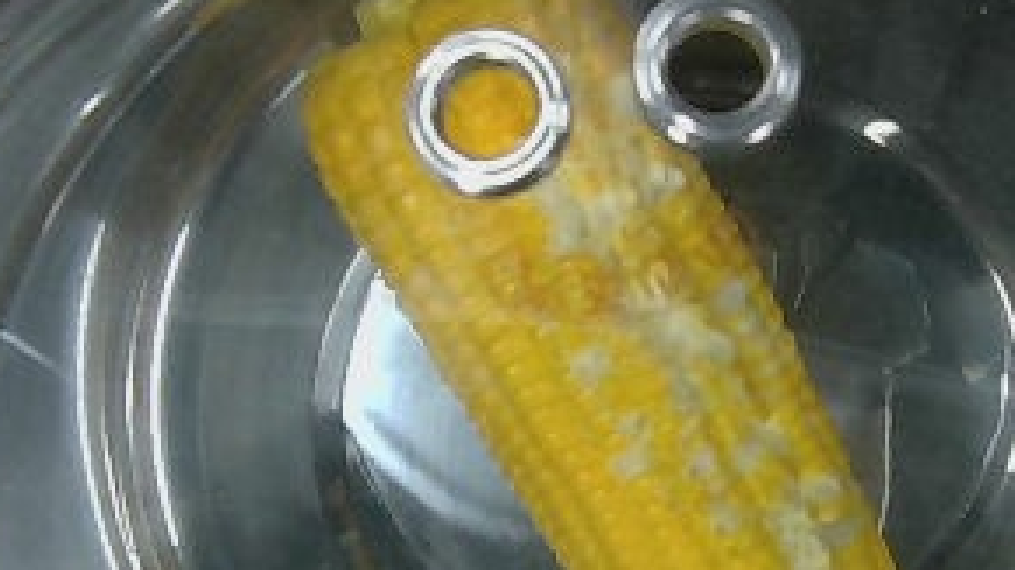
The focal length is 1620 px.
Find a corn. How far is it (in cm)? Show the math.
Location: (593, 305)
Opposite edges: (491, 444), (767, 293)
Size in pixels = sqrt((767 - 491)^2 + (444 - 293)^2) = 315 px
True size ≈ 4.9 cm
Depth = focal length * true size / size in pixels = 1620 * 4.9 / 315 = 25.2 cm
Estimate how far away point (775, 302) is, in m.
0.280
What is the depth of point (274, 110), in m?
0.229
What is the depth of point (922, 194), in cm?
27.1
